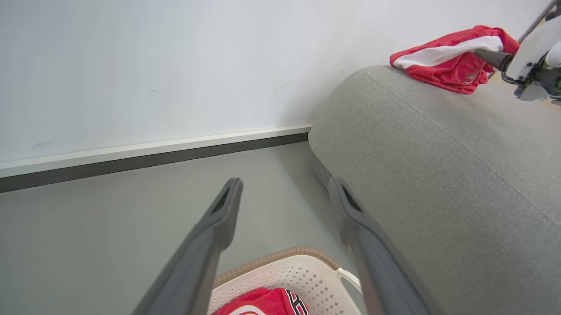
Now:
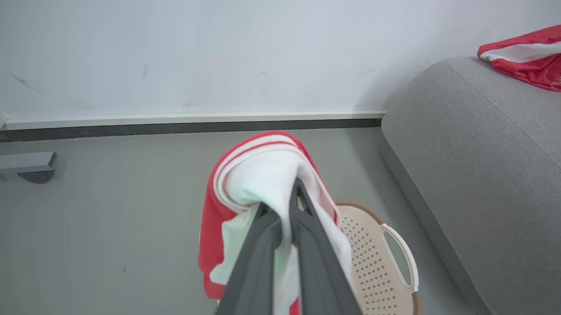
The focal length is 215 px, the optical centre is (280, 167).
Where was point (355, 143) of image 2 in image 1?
[285, 163]
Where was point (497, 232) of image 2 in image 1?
[449, 247]
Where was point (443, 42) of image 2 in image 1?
[353, 52]
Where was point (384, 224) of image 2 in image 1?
[339, 268]
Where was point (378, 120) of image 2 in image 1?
[305, 134]
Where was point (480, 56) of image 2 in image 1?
[393, 64]
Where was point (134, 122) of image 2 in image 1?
out of view
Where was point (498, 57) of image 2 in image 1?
[410, 63]
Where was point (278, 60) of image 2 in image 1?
[174, 74]
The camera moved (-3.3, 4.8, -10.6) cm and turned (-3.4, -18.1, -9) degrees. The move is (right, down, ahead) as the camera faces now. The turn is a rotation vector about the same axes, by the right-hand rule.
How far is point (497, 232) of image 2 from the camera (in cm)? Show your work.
Match in image 1: (449, 247)
Lens distortion: too large to triangulate
Depth ~ 34.9 cm
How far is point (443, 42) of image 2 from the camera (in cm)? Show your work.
Match in image 1: (353, 52)
Lens distortion: too large to triangulate
Depth ~ 57.1 cm
